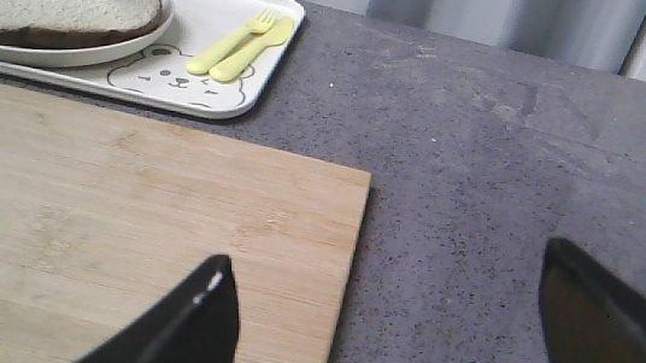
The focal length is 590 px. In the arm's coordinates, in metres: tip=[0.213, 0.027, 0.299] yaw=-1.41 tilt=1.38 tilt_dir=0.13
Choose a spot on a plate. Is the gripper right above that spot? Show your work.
Plate: at (78, 57)
Spot straight below the gripper: below the image
Offset right in the image ≈ -0.226 m
Offset up in the image ≈ 0.355 m
Image right, in the arm's axes = (cos(yaw), sin(yaw)) = (cos(-1.41), sin(-1.41)) = (0.160, -0.987)
Image up, in the arm's axes = (-sin(yaw), cos(yaw)) = (0.987, 0.160)
Move = offset right × image right + offset up × image up = -0.226 × (0.160, -0.987) + 0.355 × (0.987, 0.160) = (0.314, 0.280) m
New position = tip + move = (0.213, 0.027) + (0.314, 0.280) = (0.527, 0.307) m
Distance to move = √(0.314² + 0.280²) = 0.421 m
Lined up (within 0.02 m)? 0.421 ≥ 0.02, so no
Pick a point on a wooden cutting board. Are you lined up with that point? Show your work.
Wooden cutting board: at (118, 202)
Spot straight below the gripper: below the image
Offset right in the image ≈ -0.140 m
Offset up in the image ≈ 0.204 m
Image right, in the arm's axes = (cos(yaw), sin(yaw)) = (cos(-1.41), sin(-1.41)) = (0.160, -0.987)
Image up, in the arm's axes = (-sin(yaw), cos(yaw)) = (0.987, 0.160)
Move = offset right × image right + offset up × image up = -0.140 × (0.160, -0.987) + 0.204 × (0.987, 0.160) = (0.179, 0.171) m
New position = tip + move = (0.213, 0.027) + (0.179, 0.171) = (0.392, 0.198) m
Distance to move = √(0.179² + 0.171²) = 0.248 m
Lined up (within 0.02 m)? 0.248 ≥ 0.02, so no
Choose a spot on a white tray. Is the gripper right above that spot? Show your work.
White tray: at (151, 76)
Spot straight below the gripper: below the image
Offset right in the image ≈ -0.177 m
Offset up in the image ≈ 0.375 m
Image right, in the arm's axes = (cos(yaw), sin(yaw)) = (cos(-1.41), sin(-1.41)) = (0.160, -0.987)
Image up, in the arm's axes = (-sin(yaw), cos(yaw)) = (0.987, 0.160)
Move = offset right × image right + offset up × image up = -0.177 × (0.160, -0.987) + 0.375 × (0.987, 0.160) = (0.342, 0.235) m
New position = tip + move = (0.213, 0.027) + (0.342, 0.235) = (0.555, 0.262) m
Distance to move = √(0.342² + 0.235²) = 0.415 m
Lined up (within 0.02 m)? 0.415 ≥ 0.02, so no
